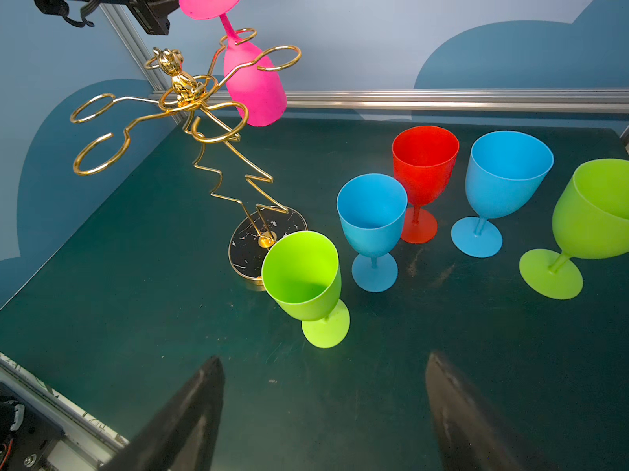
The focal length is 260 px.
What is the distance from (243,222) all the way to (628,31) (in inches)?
29.05

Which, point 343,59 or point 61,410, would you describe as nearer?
point 61,410

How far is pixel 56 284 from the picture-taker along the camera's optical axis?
59.5 centimetres

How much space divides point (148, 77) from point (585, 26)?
3.497 ft

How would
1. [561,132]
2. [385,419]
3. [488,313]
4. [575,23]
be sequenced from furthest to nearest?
[561,132] > [575,23] > [488,313] > [385,419]

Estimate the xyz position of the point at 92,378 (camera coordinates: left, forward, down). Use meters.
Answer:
(0.362, 0.460, 0.217)

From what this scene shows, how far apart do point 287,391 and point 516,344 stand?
12.14 inches

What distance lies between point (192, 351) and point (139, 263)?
247 mm

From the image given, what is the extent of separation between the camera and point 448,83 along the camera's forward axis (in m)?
0.552

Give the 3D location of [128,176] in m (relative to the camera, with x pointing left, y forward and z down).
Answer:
(0.540, 0.774, -0.164)

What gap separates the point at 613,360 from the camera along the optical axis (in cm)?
32.1

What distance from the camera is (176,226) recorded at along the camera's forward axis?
61.4cm

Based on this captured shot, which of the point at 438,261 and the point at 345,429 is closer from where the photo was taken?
the point at 345,429

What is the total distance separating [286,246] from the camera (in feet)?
1.037

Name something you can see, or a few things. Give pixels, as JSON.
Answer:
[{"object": "gold wire wine glass rack", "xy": [181, 87]}, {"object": "pink wine glass", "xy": [254, 93]}]

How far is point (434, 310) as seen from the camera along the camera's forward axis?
396mm

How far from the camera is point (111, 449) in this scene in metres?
0.401

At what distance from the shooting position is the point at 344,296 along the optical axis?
0.438m
